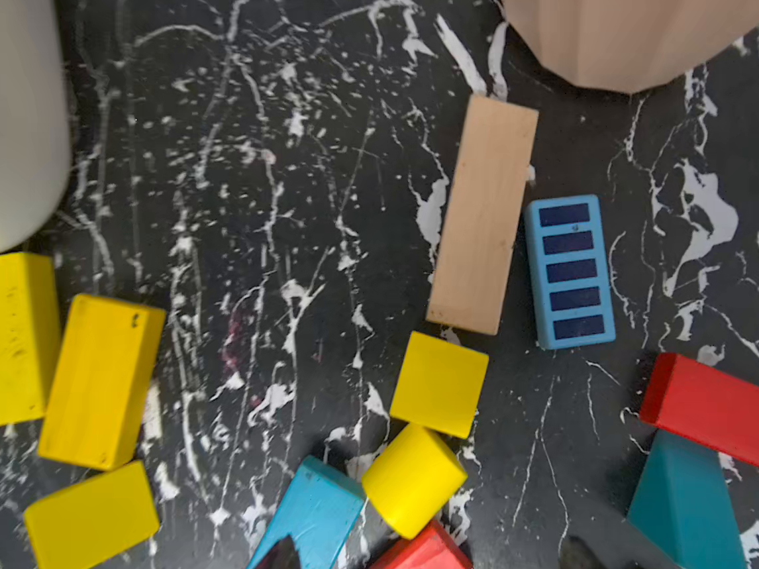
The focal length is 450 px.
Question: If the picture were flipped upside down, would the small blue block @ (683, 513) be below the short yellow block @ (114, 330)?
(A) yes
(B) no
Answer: (B)

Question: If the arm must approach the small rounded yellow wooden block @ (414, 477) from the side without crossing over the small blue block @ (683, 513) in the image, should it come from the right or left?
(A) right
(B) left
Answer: (B)

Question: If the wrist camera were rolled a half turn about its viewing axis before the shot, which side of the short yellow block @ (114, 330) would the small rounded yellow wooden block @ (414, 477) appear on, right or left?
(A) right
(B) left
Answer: (B)

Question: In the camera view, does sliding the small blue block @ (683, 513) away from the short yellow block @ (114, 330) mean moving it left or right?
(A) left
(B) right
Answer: (B)

